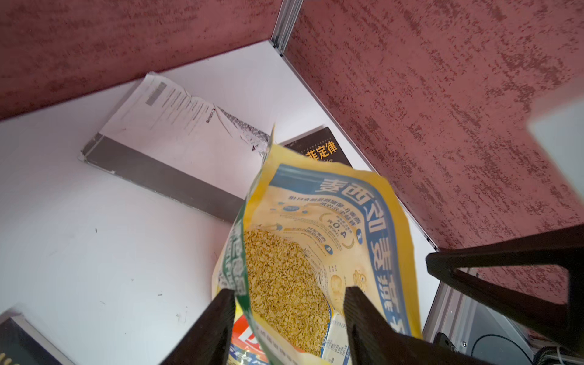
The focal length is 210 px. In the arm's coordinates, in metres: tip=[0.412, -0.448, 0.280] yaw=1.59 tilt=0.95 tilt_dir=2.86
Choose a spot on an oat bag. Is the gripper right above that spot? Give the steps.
Oat bag: pixel (327, 206)
Going straight down, the gripper lands at: (226, 285)
Gap right in the picture ≈ 0.055 m
Gap up in the picture ≈ 0.062 m
Picture right, in the arm's axes = (cos(yaw), sin(yaw)) = (cos(1.59), sin(1.59)) = (-0.019, 1.000)
Picture up, in the arm's axes = (-sin(yaw), cos(yaw)) = (-1.000, -0.019)
Move = gap right * picture right + gap up * picture up = 0.055 * (-0.019, 1.000) + 0.062 * (-1.000, -0.019) = (-0.063, 0.054) m
New position = tip + move = (0.412, -0.448) + (-0.063, 0.054) = (0.349, -0.394) m
Distance to move = sqrt((-0.063)^2 + 0.054^2) = 0.083 m
Lined up (within 0.02 m)? 0.083 >= 0.02, so no
